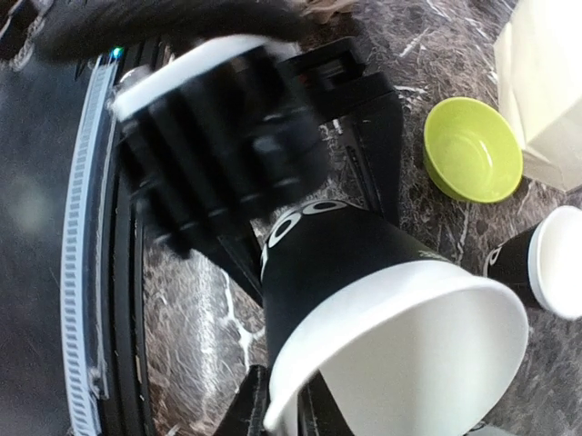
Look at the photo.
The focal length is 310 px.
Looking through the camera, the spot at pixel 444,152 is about 299 mm away.
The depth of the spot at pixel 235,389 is 276 mm.
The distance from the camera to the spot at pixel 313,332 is 70 mm.
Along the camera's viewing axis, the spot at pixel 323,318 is 72 mm out.
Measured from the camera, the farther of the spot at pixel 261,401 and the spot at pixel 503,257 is the spot at pixel 503,257.
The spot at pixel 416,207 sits 299 mm from the camera.
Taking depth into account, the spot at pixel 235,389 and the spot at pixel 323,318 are 256 mm apart.
